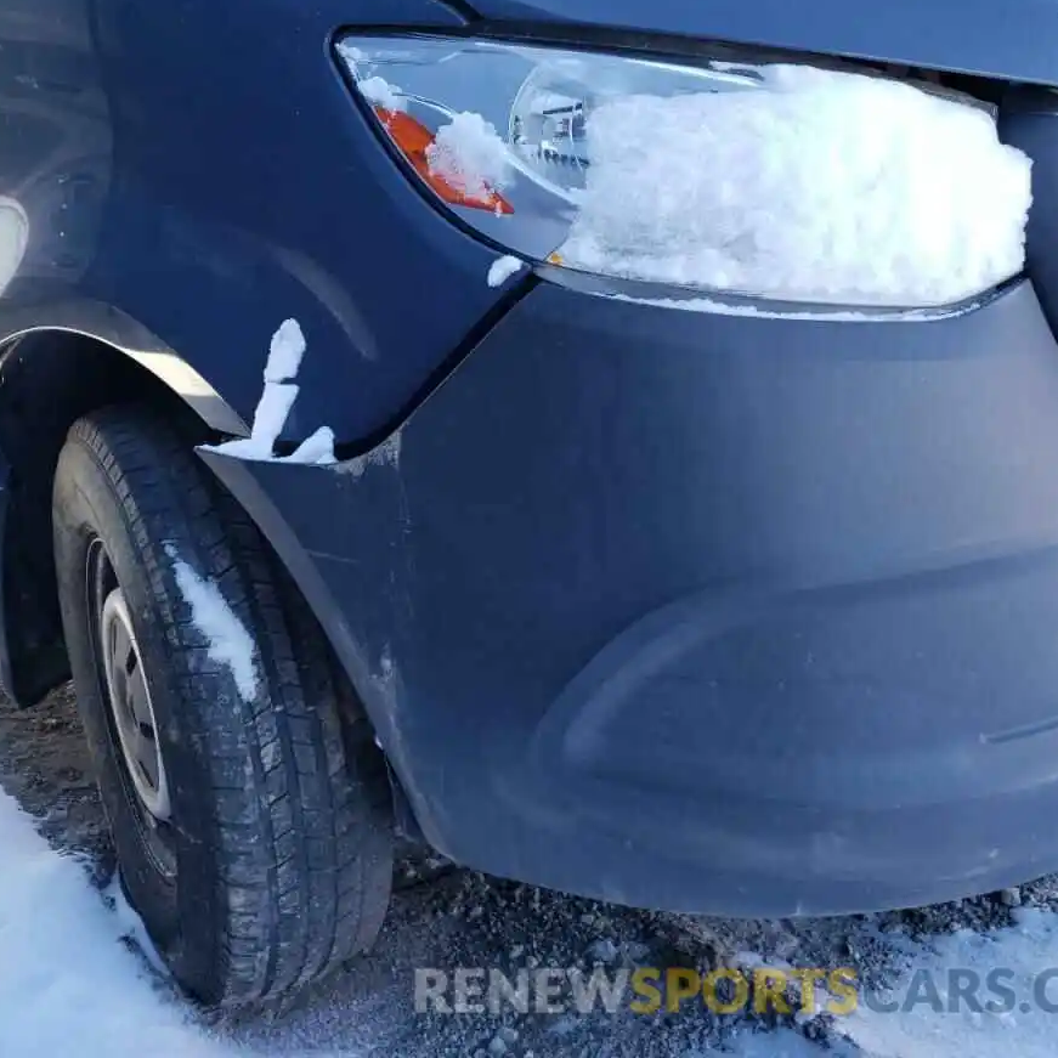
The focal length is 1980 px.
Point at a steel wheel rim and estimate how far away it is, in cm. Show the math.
Pixel: (131, 706)
Endpoints: (108, 593), (157, 818)
Apparent size = √((157 − 108)² + (818 − 593)²) = 230 px
Real size ≈ 28.3 cm
Distance = focal length × real size ÷ apparent size = 1980 × 28.3 ÷ 230 = 243.6 cm
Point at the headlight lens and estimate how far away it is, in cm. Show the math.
Pixel: (707, 168)
Endpoints: (362, 97), (1024, 224)
Apparent size = √((1024 − 362)² + (224 − 97)²) = 674 px
Real size ≈ 63.4 cm
Distance = focal length × real size ÷ apparent size = 1980 × 63.4 ÷ 674 = 186.2 cm
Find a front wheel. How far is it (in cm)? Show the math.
Pixel: (213, 719)
Endpoints: (106, 412), (301, 980)
Apparent size = √((301 − 106)² + (980 − 412)²) = 601 px
Real size ≈ 68.1 cm
Distance = focal length × real size ÷ apparent size = 1980 × 68.1 ÷ 601 = 224.4 cm
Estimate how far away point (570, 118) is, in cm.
188.5
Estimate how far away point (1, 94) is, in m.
2.292
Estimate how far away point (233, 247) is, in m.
2.019
